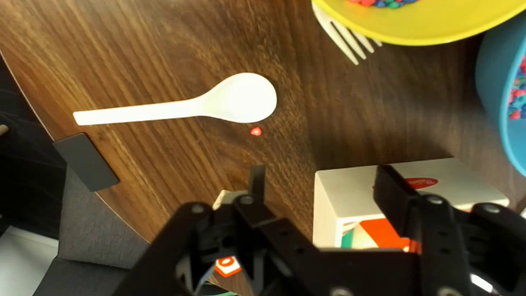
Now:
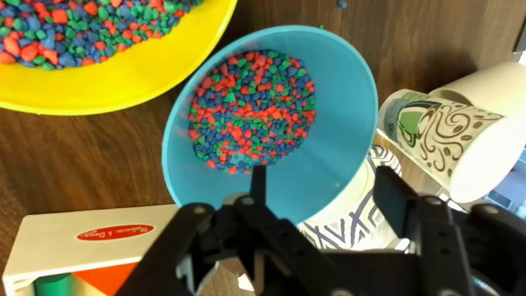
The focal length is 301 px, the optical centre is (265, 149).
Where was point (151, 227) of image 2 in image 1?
[436, 181]
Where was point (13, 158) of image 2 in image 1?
[315, 116]
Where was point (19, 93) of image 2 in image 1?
[393, 28]
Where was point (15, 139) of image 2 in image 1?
[320, 97]
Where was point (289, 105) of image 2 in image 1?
out of view
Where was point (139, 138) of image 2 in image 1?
[421, 86]
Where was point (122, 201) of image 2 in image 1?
[393, 157]
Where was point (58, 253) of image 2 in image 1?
[368, 201]
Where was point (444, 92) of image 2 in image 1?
out of view
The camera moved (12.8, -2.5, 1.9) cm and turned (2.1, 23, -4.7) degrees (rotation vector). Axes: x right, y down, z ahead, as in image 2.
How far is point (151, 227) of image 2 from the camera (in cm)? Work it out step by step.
Match in image 1: (436, 181)
Lens distortion: small
With the camera's turn undone = (436, 181) rotated by (-2.1, -23, 4.7) degrees = (297, 195)
Parallax in x = 297 - 151 = 146 px
Pixels from centre = 297 - 265 = 32 px
Depth = (focal length × move right - pixels from centre × move ahead) / parallax = (301 × 12.8 - 32 × 1.9) / 146 = (3852.8 - 60.8) / 146 = 3792 / 146 = 26.0 cm
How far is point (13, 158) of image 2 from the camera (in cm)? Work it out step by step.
Match in image 1: (315, 116)
Lens distortion: small
With the camera's turn undone = (315, 116) rotated by (-2.1, -23, 4.7) degrees = (195, 126)
Parallax in x = 195 - 13 = 182 px
Pixels from centre = 195 - 265 = -70 px
Depth = (focal length × move right - pixels from centre × move ahead) / parallax = (301 × 12.8 - (-70) × 1.9) / 182 = (3852.8 - (-133)) / 182 = 3985.8 / 182 = 21.9 cm
